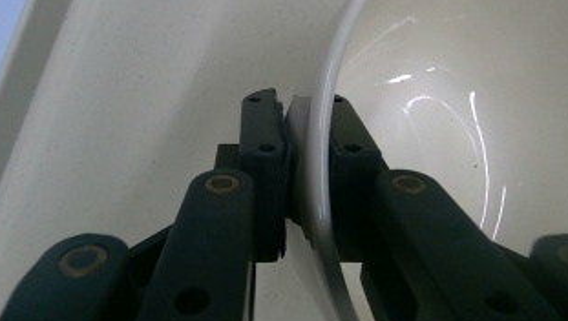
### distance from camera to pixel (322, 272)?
8.0 cm, roughly.

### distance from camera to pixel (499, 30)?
13.3 cm, roughly.

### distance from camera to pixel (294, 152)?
9.2 cm, roughly.

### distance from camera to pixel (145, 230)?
14.7 cm, roughly.

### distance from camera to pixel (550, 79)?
13.9 cm, roughly.

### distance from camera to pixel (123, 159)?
14.3 cm, roughly.

